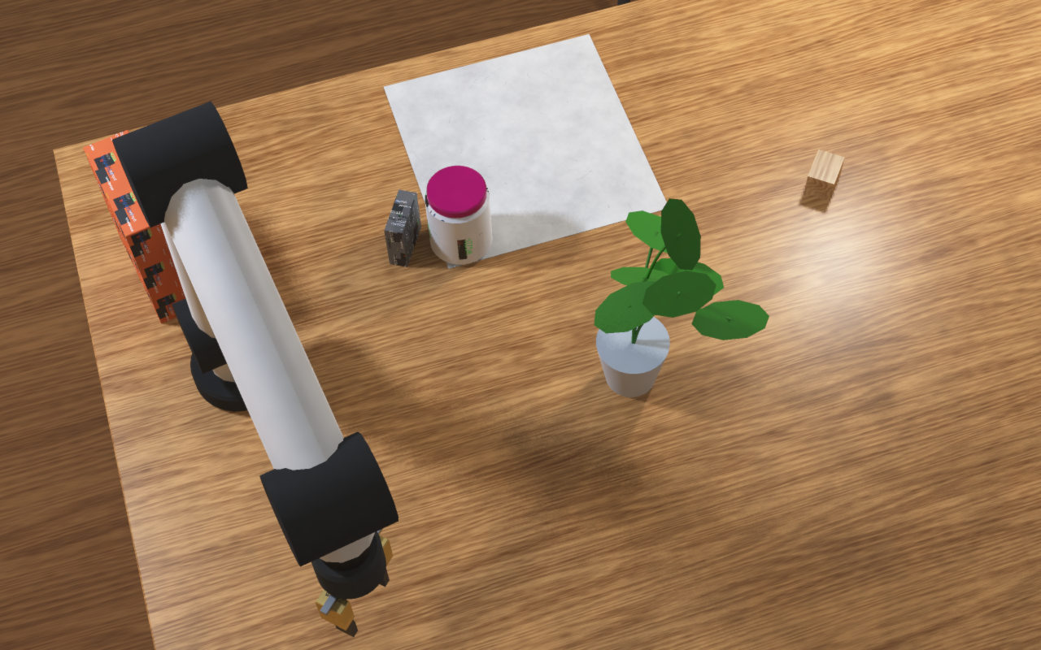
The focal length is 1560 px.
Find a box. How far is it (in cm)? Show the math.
Pixel: (402, 228)
Opposite edges: (390, 263), (414, 193)
Apparent span = sqrt((414 - 390)**2 + (263 - 193)**2) = 74 px
Physical span ~ 10.6 cm
Distance = focal length * physical span / apparent span = 1560 * 10.6 / 74 = 223.5 cm
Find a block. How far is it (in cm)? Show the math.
Pixel: (824, 175)
Opposite edges: (817, 196), (831, 153)
Apparent span = sqrt((831 - 817)**2 + (196 - 153)**2) = 45 px
Physical span ~ 6.4 cm
Distance = focal length * physical span / apparent span = 1560 * 6.4 / 45 = 221.9 cm
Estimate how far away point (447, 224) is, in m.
2.101
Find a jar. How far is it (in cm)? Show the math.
Pixel: (459, 214)
Opposite edges: (454, 165), (462, 263)
Apparent span = sqrt((462 - 454)**2 + (263 - 165)**2) = 98 px
Physical span ~ 13.9 cm
Distance = focal length * physical span / apparent span = 1560 * 13.9 / 98 = 221.3 cm
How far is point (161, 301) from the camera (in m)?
2.107
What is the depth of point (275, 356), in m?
1.533
